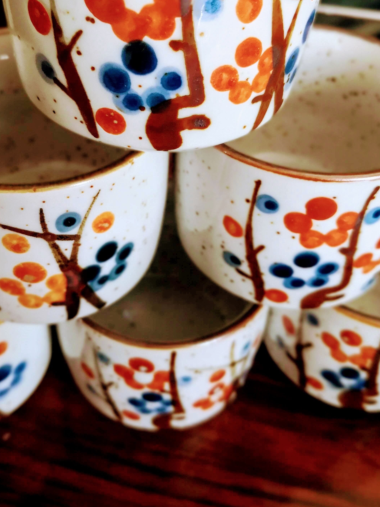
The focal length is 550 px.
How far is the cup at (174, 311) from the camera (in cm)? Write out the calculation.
Opposite edges: (217, 285), (101, 412)
Real size ≈ 6.8 cm
Size in the image = √((217 − 101)² + (412 − 285)²) = 172 px
Distance from the camera = focal length × real size / size in the image = 550 × 6.8 / 172 = 21.7 cm
